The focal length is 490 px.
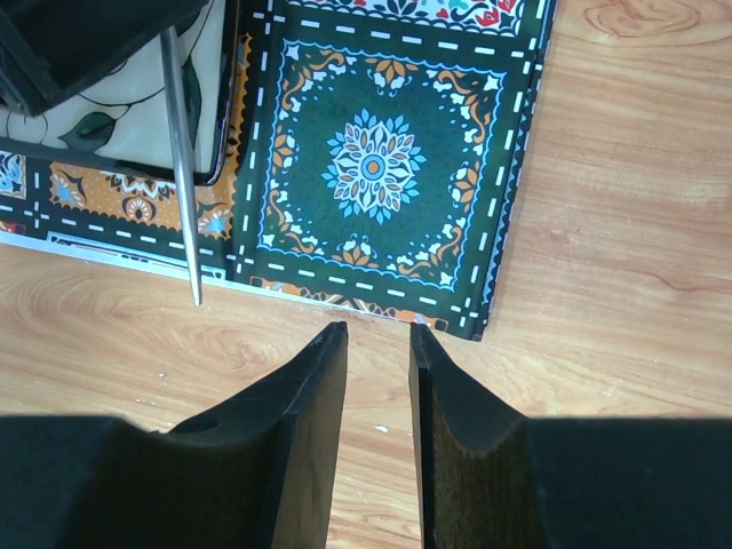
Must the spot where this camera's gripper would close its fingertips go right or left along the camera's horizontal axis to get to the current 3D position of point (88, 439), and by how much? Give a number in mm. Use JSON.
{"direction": "left", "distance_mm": 22}

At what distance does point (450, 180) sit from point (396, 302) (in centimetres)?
6.6

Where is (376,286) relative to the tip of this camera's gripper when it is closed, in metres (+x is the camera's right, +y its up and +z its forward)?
(0.002, 0.013, 0.099)

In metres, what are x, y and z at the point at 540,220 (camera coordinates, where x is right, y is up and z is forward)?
(0.083, 0.026, 0.228)

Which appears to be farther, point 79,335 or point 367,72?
point 79,335

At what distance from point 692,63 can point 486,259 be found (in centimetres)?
12.0

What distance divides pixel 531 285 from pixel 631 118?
0.09 m

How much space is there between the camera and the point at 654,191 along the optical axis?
214 millimetres

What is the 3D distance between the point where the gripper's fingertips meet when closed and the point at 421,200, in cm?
10.2

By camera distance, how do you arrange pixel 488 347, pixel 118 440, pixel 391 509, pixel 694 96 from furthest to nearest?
pixel 391 509 → pixel 488 347 → pixel 694 96 → pixel 118 440

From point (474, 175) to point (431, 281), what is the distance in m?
0.06

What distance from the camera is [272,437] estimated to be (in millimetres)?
68

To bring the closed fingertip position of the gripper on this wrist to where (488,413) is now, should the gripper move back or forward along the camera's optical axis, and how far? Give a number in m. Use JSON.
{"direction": "back", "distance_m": 0.070}

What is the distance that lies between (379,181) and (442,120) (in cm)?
4.1

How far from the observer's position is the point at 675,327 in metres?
0.23

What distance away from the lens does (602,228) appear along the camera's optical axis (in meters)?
0.22

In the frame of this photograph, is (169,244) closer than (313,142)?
No

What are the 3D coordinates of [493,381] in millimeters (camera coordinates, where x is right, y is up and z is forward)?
(67, -56, 254)

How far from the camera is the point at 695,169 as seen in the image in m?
0.21

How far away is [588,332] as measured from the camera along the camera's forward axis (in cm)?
23.7

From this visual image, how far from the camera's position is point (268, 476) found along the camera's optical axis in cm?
6.2

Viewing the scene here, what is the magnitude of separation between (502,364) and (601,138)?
11.9cm

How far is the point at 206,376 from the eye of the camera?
0.951ft

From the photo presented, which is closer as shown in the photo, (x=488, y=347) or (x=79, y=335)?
(x=488, y=347)

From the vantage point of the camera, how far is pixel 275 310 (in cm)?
27.0

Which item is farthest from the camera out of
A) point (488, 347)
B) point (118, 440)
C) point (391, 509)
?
point (391, 509)

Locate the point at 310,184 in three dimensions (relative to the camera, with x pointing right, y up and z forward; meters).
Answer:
(-0.027, 0.044, 0.244)
